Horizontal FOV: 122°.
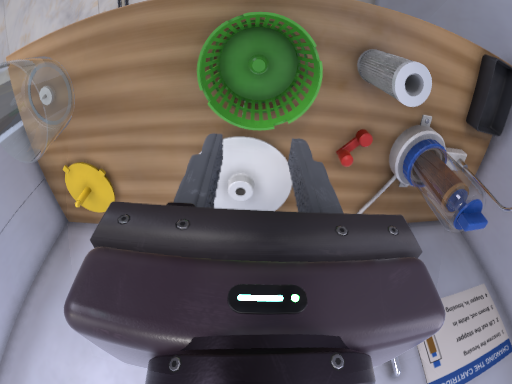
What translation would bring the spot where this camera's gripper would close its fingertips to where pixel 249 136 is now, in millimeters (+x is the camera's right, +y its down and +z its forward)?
(-11, -62, 227)

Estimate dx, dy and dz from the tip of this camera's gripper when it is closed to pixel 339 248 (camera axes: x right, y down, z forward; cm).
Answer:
(2.5, 4.6, -9.3)

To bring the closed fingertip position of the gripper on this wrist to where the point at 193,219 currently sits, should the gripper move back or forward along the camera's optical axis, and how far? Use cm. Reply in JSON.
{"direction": "back", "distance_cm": 8.8}

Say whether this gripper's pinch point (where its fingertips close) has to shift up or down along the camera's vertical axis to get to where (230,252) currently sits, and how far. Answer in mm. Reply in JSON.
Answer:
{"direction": "down", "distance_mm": 46}

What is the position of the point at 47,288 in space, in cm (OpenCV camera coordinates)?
(-45.3, 21.0, 35.6)

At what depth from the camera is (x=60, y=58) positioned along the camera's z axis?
273mm

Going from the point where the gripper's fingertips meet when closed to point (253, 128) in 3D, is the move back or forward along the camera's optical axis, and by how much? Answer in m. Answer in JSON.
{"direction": "forward", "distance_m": 0.131}

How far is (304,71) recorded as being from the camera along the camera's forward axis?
0.321 metres

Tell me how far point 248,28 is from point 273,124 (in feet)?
0.472

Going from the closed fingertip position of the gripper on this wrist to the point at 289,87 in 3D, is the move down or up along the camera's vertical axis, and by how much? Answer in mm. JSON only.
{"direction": "up", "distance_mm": 124}

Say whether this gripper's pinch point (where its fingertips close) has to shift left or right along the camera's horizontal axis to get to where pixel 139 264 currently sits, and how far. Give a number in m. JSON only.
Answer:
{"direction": "left", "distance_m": 0.031}

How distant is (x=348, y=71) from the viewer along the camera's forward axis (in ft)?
1.042

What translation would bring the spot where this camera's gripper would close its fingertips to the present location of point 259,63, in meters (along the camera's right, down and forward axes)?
(0.005, -0.147, 0.139)

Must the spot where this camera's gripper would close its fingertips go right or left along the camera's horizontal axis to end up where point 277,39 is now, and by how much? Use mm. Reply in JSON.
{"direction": "right", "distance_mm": 30}

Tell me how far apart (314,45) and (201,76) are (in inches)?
5.30

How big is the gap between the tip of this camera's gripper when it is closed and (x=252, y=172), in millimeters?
259

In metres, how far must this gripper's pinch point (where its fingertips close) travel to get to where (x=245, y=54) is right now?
0.218

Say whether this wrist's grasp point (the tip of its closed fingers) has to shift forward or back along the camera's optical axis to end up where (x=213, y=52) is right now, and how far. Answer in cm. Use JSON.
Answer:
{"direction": "forward", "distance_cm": 11.0}

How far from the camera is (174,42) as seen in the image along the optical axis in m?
0.288

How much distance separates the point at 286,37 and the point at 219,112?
14.6 cm
